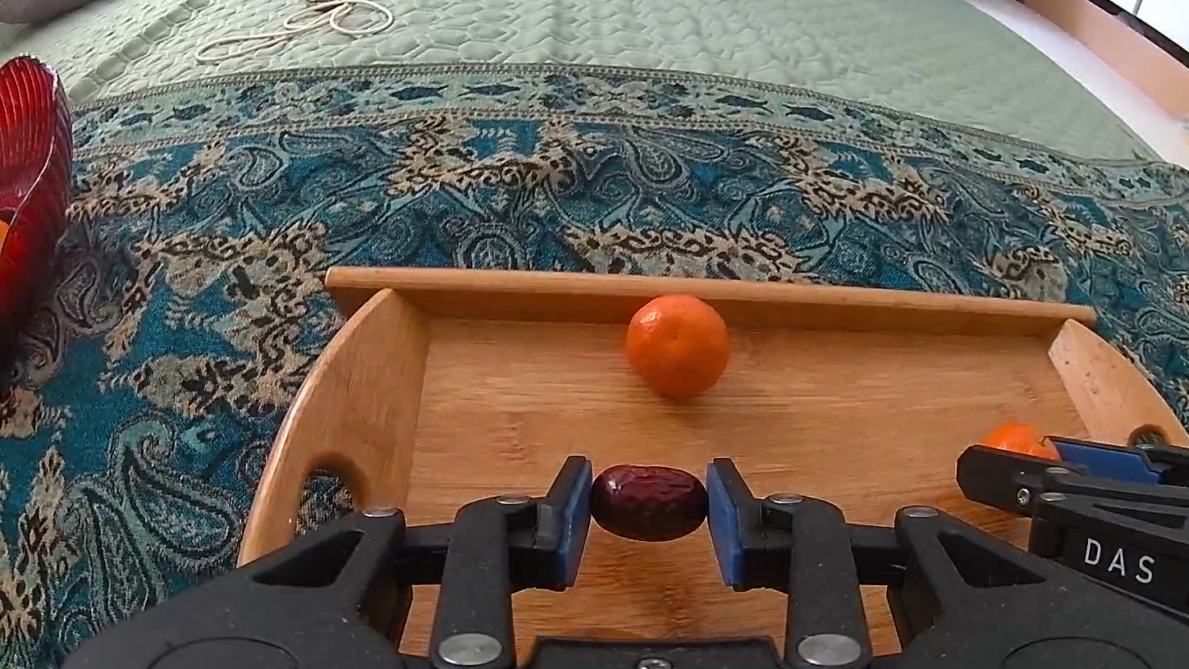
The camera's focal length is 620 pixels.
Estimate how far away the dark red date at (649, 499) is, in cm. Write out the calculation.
True size: about 1.7 cm
Edges: (647, 542), (651, 465)
Apparent size = sqrt((651 - 647)^2 + (542 - 465)^2) = 77 px
Distance from the camera = focal length * true size / apparent size = 620 * 1.7 / 77 = 13.7 cm
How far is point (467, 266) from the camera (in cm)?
26.1
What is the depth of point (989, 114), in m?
0.527
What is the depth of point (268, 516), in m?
0.130
